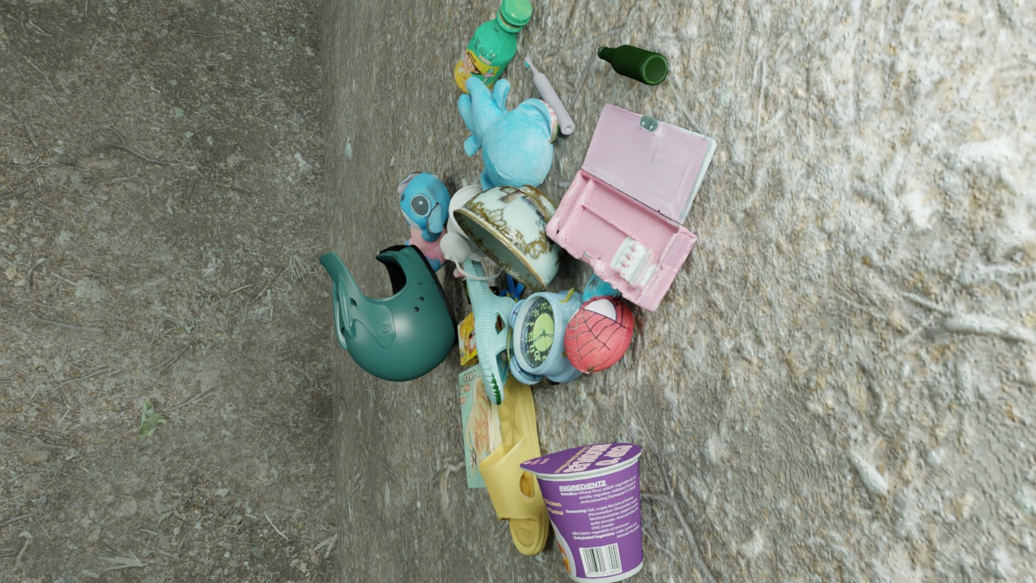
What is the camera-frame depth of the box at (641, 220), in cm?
79.8
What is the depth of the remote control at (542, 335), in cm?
101.9
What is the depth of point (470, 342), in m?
1.246
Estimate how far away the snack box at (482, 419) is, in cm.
119.6
